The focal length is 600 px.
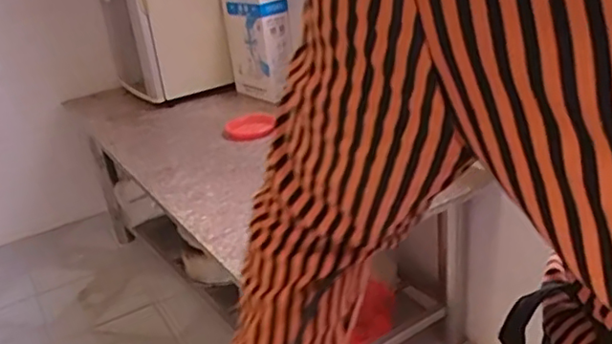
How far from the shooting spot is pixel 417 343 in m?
1.591

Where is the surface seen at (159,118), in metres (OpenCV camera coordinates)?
(-0.533, -0.192, 2.184)

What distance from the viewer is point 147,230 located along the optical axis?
2184 mm

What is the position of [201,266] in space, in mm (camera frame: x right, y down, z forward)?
(-313, 282, 1790)

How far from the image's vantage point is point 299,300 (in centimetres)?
34.9

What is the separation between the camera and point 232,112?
2.152 meters

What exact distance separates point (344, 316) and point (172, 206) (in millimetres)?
1089

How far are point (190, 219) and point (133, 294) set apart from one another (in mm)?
868

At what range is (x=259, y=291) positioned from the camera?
0.357 meters

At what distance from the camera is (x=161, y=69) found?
2777 millimetres

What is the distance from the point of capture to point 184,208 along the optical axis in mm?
1400

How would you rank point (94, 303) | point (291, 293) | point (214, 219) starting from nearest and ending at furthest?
point (291, 293)
point (214, 219)
point (94, 303)

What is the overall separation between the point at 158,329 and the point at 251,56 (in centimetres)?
100.8

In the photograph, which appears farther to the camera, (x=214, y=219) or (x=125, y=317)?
(x=125, y=317)

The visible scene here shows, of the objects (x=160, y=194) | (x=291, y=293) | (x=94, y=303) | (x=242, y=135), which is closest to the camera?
(x=291, y=293)

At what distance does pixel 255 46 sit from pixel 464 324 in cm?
116.3

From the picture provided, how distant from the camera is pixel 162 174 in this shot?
1618mm

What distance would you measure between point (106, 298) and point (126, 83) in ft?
3.299

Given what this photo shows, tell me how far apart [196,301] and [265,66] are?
0.860 metres

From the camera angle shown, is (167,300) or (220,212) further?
(167,300)

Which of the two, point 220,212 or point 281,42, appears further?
point 281,42

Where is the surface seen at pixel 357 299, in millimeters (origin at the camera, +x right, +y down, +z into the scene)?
(32, 80, 380)

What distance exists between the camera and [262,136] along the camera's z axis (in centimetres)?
180.8
